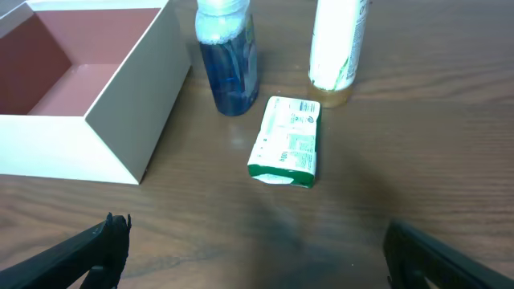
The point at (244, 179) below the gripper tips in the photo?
no
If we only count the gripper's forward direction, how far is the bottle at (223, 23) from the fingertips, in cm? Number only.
16.6
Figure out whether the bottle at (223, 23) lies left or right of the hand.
left
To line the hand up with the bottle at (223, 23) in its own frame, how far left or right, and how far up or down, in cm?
left 2.7, then up 7.2
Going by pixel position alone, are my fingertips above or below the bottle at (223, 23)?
below
